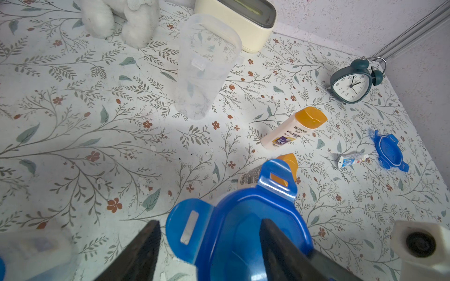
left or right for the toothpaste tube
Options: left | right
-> right
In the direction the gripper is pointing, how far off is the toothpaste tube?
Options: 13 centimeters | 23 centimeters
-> 23 centimeters
